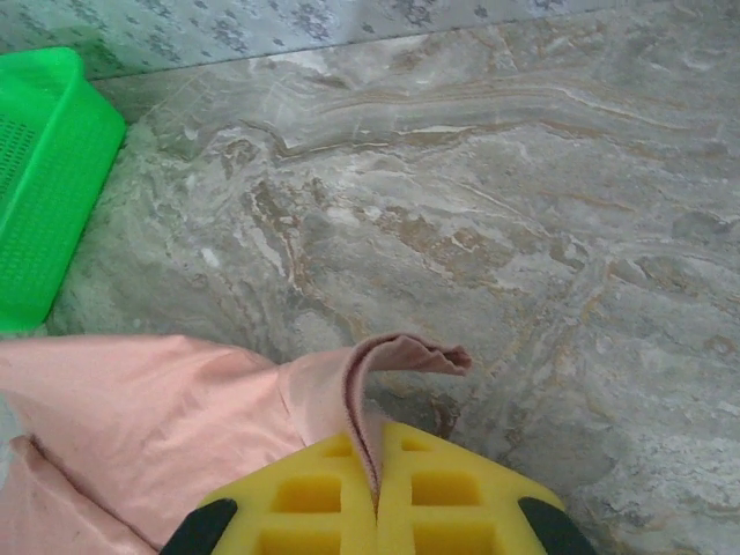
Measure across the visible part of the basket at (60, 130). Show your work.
Actual size ~ 27.9 cm
Opposite edges: (62, 47), (62, 281)
Size in the image = 281 - 47 = 234 px
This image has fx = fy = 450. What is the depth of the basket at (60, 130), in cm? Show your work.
Depth = focal length * actual size / size in the image = 450 * 27.9 / 234 = 53.7 cm
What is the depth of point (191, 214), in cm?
50.4
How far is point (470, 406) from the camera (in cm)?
32.0
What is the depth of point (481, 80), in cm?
39.5
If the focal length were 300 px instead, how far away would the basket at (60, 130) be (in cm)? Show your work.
Depth = focal length * actual size / size in the image = 300 * 27.9 / 234 = 35.8 cm
